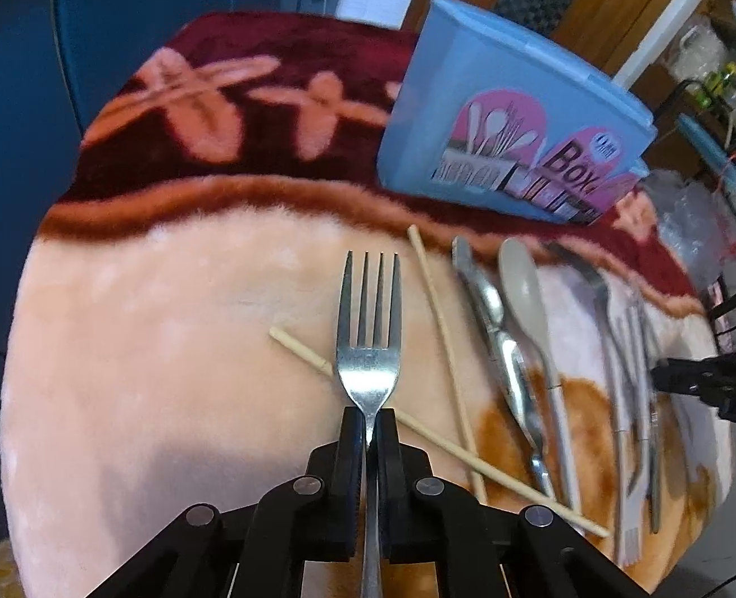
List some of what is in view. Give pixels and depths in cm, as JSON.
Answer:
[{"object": "fork", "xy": [368, 374], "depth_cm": 12.7}]

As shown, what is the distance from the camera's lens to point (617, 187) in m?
0.197

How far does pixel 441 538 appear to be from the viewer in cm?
6.1

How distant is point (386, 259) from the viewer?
16.5 centimetres

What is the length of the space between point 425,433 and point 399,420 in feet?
0.040

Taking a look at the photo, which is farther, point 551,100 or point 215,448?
point 551,100

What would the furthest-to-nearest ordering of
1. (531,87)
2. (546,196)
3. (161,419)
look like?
(546,196) > (531,87) > (161,419)

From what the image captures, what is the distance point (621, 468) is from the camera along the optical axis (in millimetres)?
140

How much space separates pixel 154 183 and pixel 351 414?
15.5 cm

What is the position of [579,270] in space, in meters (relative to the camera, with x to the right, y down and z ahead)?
(0.133, -0.021, 0.189)

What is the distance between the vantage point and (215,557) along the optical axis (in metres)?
0.053

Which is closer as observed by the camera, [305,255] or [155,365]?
[155,365]

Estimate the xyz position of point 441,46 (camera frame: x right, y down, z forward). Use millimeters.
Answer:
(33, -120, 129)

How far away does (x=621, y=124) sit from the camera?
141mm

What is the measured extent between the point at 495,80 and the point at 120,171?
7.98 inches

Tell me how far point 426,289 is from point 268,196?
0.294ft

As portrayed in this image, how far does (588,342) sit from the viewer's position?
0.177 meters

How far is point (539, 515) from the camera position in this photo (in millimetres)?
60
